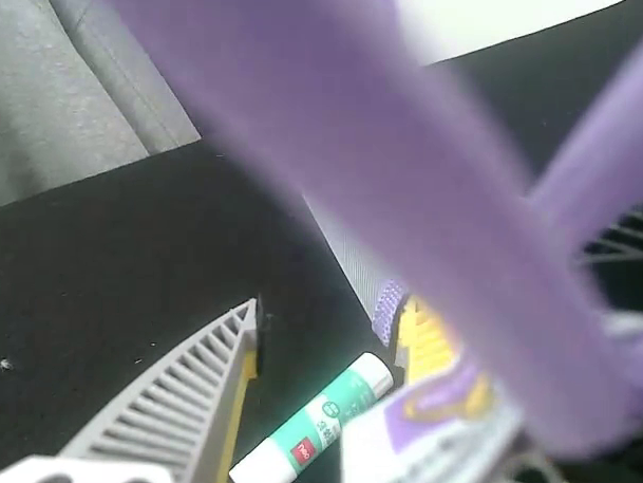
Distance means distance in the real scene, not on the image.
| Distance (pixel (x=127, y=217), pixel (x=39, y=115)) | 0.276 m. |
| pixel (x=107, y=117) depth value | 0.619 m. |
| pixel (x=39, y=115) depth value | 0.563 m. |
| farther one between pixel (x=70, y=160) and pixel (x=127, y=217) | Pixel (x=70, y=160). |
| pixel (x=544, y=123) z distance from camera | 0.419 m. |
